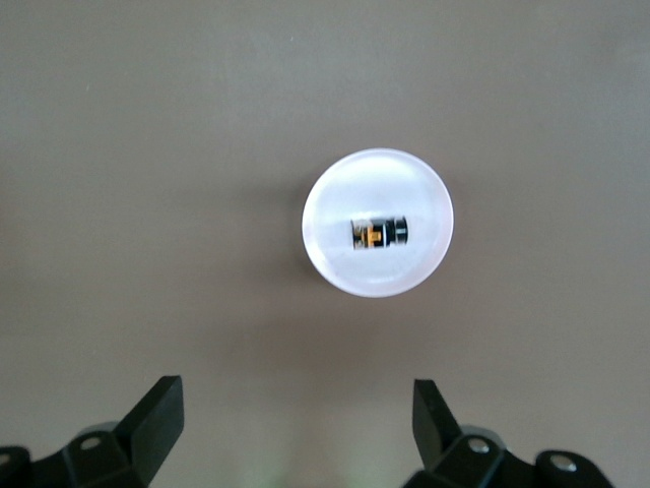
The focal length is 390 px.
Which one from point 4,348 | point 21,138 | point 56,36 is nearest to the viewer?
point 56,36

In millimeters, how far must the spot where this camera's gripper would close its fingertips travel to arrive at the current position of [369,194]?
349

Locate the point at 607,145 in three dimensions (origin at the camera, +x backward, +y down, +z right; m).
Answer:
(-0.473, -0.121, 0.341)

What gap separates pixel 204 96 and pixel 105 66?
0.376 feet

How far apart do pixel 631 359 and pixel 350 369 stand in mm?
402

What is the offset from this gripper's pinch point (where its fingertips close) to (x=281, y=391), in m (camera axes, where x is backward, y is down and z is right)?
(-0.399, 0.150, -0.055)

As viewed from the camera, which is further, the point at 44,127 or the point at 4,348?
the point at 4,348

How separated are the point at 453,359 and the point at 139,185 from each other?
1.560ft

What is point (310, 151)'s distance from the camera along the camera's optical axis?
0.471 metres

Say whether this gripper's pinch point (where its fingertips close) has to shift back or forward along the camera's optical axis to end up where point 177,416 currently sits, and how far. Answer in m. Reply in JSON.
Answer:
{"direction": "back", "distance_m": 0.018}

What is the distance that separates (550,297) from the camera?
52.8cm

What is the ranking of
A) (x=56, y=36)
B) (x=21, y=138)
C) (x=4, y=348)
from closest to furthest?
(x=56, y=36), (x=21, y=138), (x=4, y=348)

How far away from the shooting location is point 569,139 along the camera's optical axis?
471 mm

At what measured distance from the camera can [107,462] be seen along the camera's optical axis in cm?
9.9

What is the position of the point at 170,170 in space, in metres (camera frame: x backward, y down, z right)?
(-0.474, -0.091, -0.190)

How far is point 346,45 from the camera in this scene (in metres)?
0.438

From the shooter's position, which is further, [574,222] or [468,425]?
[468,425]

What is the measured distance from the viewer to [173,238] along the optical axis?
1.633 ft

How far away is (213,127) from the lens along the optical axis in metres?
0.461

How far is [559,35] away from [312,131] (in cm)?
29.8

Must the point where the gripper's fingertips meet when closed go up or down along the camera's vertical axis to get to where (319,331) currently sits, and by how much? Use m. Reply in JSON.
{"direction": "down", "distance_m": 0.058}

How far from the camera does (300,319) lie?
532mm

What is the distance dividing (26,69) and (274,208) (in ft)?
1.041

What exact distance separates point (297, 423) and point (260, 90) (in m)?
0.459

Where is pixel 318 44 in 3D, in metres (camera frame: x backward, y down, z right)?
(-0.437, -0.225, -0.010)

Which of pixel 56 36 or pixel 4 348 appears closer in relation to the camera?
pixel 56 36

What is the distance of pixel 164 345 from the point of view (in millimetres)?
540
